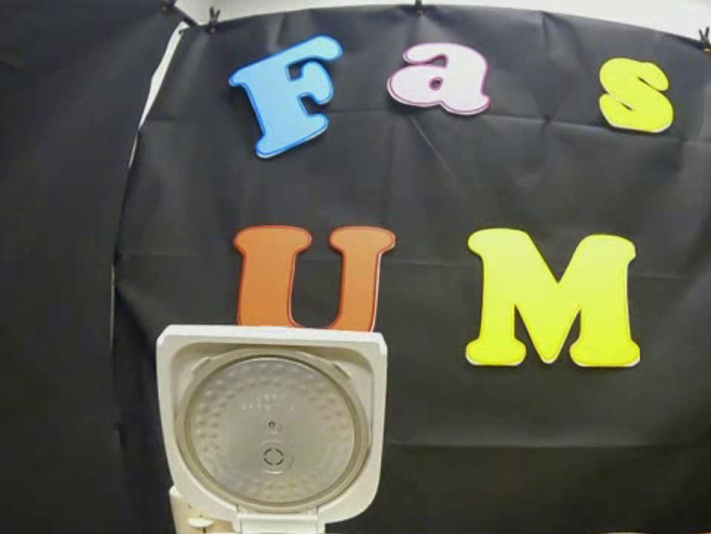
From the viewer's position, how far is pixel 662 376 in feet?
2.511

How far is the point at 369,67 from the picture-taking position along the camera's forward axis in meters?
1.050

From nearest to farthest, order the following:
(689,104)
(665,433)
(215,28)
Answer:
(665,433), (689,104), (215,28)

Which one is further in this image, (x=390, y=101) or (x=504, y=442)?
(x=390, y=101)

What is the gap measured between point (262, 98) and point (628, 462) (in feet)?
3.945

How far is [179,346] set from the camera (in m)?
0.433

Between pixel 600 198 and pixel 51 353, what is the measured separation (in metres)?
1.162

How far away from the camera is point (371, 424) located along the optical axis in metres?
0.450

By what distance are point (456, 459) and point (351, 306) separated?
388 millimetres

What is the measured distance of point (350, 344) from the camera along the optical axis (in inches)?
17.61

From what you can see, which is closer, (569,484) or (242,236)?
(569,484)

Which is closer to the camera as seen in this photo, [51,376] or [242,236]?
[51,376]

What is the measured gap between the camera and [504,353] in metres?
0.850

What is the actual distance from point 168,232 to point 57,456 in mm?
566

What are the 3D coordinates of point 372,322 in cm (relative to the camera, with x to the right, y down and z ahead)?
(3.2, 12.0, 90.0)

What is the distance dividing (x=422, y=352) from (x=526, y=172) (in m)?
0.481

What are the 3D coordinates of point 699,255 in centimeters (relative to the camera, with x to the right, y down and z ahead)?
(72.3, -5.8, 81.7)

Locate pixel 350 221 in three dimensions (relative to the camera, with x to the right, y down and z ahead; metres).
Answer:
(-0.013, -0.105, 0.960)

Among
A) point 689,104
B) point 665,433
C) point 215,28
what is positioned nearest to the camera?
point 665,433

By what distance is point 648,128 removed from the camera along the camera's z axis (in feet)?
2.982

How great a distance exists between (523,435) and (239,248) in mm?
705

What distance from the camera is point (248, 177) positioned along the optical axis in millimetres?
1009

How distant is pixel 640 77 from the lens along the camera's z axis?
0.943 meters
